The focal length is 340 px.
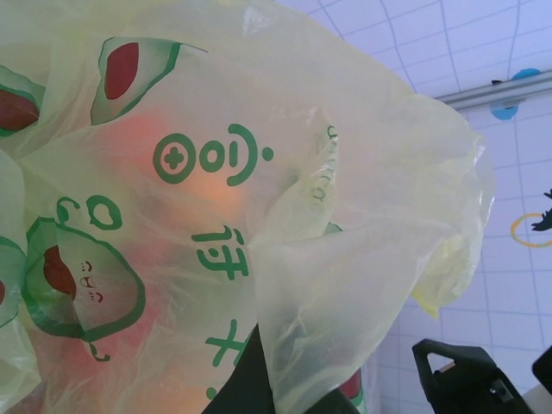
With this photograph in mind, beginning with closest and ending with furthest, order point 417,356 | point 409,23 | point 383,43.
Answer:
1. point 417,356
2. point 409,23
3. point 383,43

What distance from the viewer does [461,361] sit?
269 mm

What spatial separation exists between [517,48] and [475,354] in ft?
1.86

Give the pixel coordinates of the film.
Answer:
(259,172)

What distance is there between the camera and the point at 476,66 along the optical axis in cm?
63.7

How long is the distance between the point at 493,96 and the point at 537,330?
0.46 meters

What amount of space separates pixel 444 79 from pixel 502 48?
112mm

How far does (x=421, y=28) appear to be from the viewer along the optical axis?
1.772ft

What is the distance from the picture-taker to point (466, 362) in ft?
0.89

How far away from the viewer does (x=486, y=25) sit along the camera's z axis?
0.53 meters

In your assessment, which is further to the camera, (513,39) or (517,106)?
(517,106)

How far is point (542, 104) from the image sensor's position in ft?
2.18

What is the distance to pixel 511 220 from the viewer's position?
661 mm

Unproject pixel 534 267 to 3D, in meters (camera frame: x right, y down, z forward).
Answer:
(0.488, 0.111, 0.629)

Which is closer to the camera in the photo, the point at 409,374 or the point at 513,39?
the point at 513,39

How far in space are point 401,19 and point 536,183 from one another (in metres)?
0.41

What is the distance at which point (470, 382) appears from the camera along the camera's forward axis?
0.926ft

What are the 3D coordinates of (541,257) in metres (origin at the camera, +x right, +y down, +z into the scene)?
(0.499, 0.091, 0.626)
